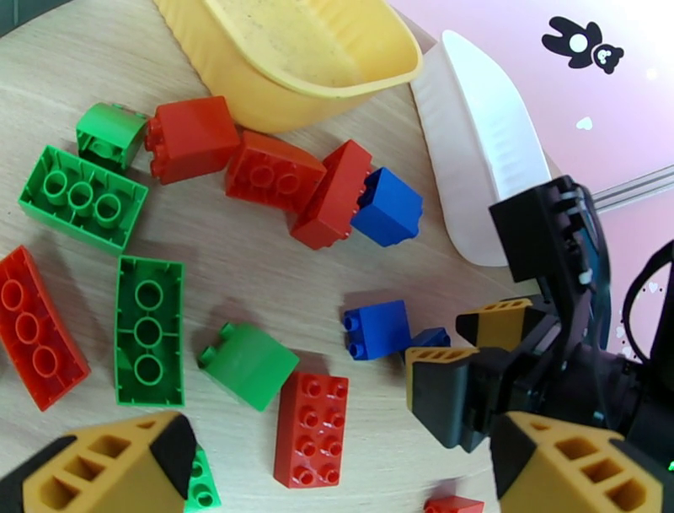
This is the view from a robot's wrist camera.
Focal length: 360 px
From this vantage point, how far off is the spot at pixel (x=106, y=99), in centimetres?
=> Approximately 15.3 centimetres.
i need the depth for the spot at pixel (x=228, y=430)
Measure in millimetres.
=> Looks like 160 millimetres.
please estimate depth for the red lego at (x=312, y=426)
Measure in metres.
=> About 0.164 metres.
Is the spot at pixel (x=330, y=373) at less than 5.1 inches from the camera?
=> no
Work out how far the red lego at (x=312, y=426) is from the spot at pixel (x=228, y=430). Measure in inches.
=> I get 1.7 inches.
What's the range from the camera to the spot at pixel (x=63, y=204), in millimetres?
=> 124 millimetres.
